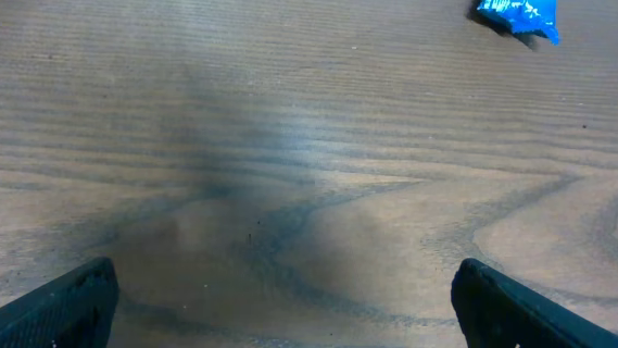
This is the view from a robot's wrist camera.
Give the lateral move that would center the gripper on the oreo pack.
Around 17.8 centimetres to the right.
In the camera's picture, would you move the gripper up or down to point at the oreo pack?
Up, in the camera frame.
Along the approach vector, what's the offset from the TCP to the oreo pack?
About 21.6 centimetres.
